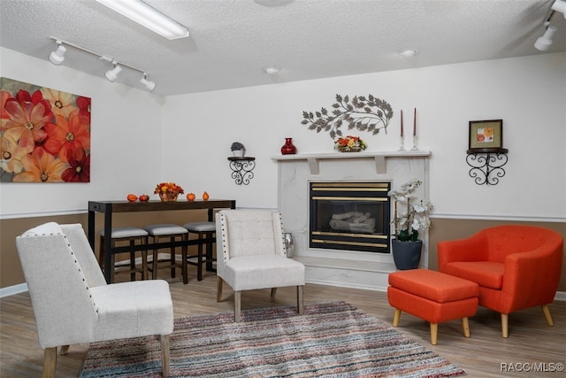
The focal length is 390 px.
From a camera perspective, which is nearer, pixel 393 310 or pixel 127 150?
pixel 393 310

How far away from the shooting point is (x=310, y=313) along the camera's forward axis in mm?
3270

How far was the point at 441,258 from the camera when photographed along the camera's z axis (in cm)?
335

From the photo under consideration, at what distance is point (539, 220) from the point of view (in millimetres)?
3836

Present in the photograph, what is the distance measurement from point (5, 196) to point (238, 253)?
92.6 inches

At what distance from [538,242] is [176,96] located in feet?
15.6

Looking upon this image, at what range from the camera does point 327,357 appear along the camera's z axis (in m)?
2.44

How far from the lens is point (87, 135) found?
4.57 m

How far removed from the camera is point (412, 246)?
4.00m

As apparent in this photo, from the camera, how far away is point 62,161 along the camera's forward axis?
4270 millimetres

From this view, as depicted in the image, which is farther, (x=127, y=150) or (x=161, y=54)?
(x=127, y=150)

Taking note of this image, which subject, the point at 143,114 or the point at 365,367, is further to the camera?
the point at 143,114

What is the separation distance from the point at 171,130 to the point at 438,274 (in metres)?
4.20

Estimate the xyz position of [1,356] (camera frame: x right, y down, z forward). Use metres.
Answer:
(-1.77, 1.05, 2.43)

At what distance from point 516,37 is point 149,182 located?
4.67 m

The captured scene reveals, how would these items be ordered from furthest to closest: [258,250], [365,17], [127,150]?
[127,150], [258,250], [365,17]

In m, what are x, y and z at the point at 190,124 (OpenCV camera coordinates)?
(-1.33, -0.93, 5.58)

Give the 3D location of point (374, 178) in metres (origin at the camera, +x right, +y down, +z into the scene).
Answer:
(1.07, -0.12, 4.53)

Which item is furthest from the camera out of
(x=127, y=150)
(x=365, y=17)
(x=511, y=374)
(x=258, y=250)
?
(x=127, y=150)

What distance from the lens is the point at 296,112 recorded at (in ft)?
16.1

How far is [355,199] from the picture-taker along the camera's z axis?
466cm

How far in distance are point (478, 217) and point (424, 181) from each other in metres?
0.66

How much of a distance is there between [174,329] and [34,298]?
1161mm
